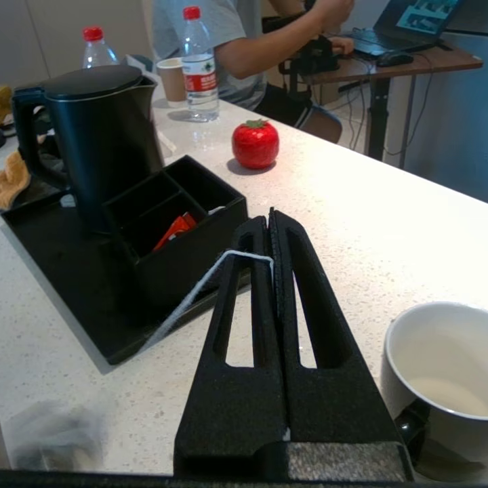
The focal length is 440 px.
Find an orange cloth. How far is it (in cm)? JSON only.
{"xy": [3, 182], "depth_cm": 70.5}
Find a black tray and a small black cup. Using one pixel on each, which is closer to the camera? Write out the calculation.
Black tray: at (68, 292), depth ≈ 50.0 cm
Small black cup: at (465, 380), depth ≈ 29.8 cm
Compare the depths: 29.8 < 50.0
Closer: small black cup
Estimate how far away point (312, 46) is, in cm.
128.5
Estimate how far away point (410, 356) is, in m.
0.305
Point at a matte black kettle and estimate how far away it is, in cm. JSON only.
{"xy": [95, 136], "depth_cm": 51.2}
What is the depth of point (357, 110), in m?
1.816
